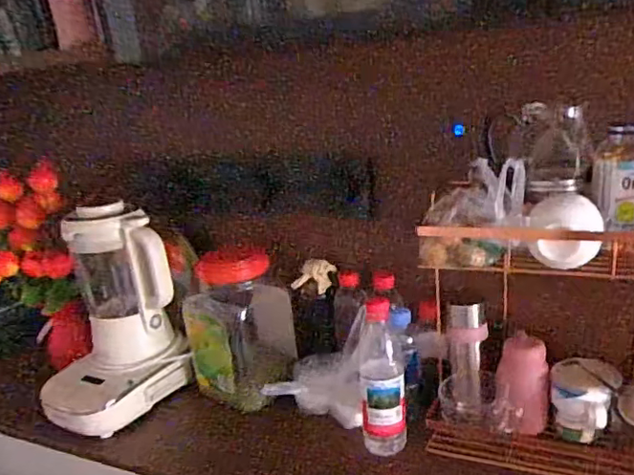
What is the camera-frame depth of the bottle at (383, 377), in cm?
81.1
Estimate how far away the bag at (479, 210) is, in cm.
71.2
